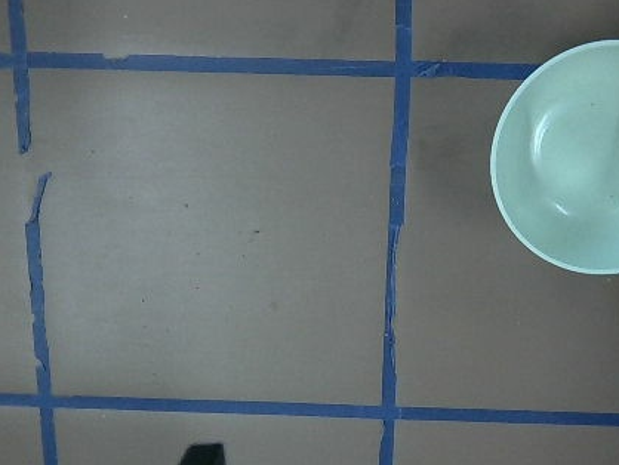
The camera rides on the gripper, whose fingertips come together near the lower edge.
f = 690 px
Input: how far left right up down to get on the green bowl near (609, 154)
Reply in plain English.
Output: The offset is 13.2 centimeters right and 6.3 centimeters up.
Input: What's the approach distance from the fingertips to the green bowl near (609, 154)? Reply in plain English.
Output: Approx. 28.9 centimeters.
